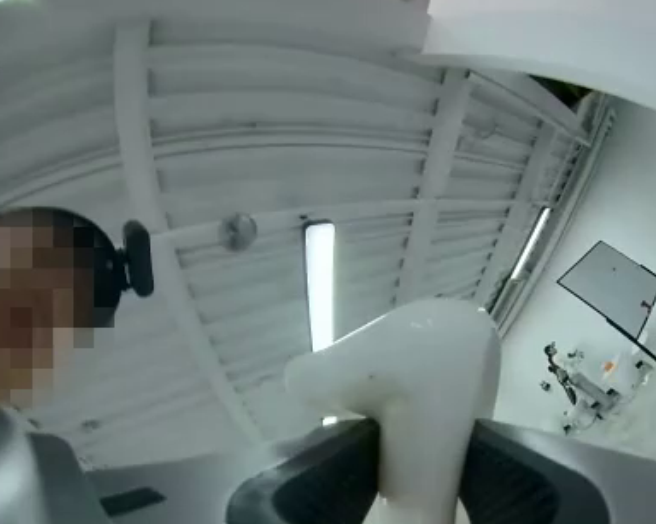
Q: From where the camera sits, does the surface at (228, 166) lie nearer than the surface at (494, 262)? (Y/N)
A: Y
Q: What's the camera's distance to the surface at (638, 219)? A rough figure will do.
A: 7 feet
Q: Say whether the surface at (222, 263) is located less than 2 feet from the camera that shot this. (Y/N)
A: N
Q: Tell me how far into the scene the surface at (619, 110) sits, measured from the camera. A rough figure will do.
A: 7 feet
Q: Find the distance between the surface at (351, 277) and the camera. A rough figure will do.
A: 8 feet
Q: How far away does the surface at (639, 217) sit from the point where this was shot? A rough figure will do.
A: 7 feet
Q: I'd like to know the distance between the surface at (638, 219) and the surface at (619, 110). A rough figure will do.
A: 6 feet
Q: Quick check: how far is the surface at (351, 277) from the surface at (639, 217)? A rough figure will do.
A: 14 feet
